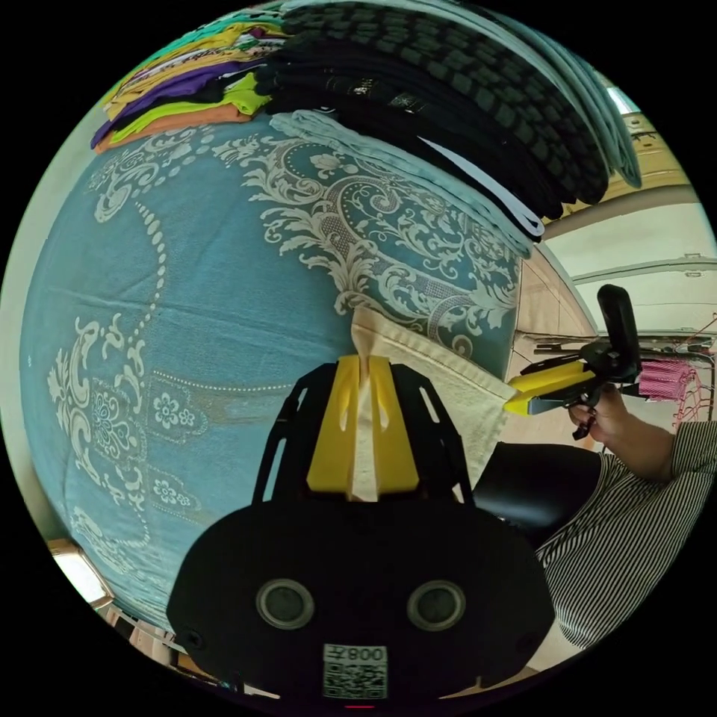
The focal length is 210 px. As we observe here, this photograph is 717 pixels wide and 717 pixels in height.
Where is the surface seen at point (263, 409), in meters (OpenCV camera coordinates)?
(-0.107, 0.048, 0.209)

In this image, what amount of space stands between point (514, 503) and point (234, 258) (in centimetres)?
57.8

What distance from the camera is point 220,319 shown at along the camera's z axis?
192 mm

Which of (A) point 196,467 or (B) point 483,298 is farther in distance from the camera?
(B) point 483,298

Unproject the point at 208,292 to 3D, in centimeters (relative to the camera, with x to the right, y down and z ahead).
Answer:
(-17.0, -8.0, 18.5)

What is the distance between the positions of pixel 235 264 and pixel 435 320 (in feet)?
0.816

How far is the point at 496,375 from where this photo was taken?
0.287m

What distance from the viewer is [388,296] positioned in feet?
0.781

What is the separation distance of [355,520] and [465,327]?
0.916 ft

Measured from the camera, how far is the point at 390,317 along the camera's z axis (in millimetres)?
239

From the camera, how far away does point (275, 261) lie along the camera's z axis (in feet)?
0.666

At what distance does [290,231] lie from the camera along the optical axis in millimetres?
204

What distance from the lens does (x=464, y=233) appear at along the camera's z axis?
26.3 centimetres

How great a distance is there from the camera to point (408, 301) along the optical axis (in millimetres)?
245

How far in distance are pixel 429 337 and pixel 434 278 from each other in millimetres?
81

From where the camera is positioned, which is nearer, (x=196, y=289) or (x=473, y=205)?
(x=196, y=289)

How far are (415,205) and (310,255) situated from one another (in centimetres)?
17.1

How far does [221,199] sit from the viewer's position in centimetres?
17.4

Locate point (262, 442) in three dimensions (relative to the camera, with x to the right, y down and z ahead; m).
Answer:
(-0.112, 0.086, 0.210)

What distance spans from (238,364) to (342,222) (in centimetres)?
20.2

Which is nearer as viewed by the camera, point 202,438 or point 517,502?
point 202,438
